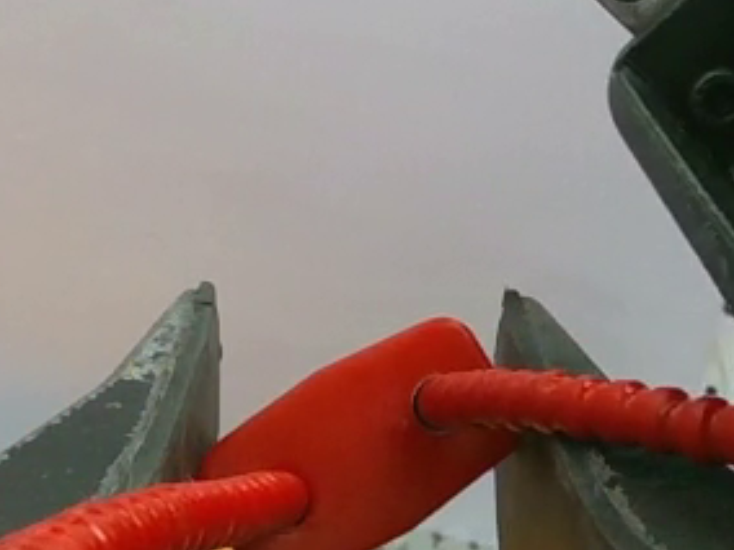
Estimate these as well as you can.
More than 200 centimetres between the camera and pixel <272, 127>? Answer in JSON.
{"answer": false}

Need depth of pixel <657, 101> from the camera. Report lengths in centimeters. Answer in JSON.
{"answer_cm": 12.1}

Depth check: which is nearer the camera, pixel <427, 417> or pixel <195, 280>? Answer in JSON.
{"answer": "pixel <427, 417>"}

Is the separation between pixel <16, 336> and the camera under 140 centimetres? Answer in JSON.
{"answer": true}

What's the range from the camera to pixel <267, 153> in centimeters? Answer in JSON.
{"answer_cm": 73.4}

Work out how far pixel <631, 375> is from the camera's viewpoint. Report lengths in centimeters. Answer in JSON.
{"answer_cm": 80.9}

